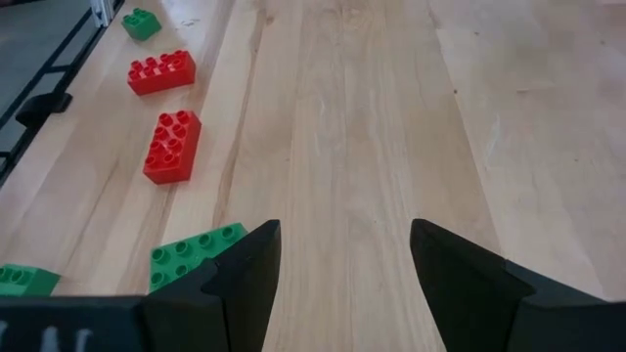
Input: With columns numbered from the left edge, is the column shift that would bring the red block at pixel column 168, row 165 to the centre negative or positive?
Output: positive
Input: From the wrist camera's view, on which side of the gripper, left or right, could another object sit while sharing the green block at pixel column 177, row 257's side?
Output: left
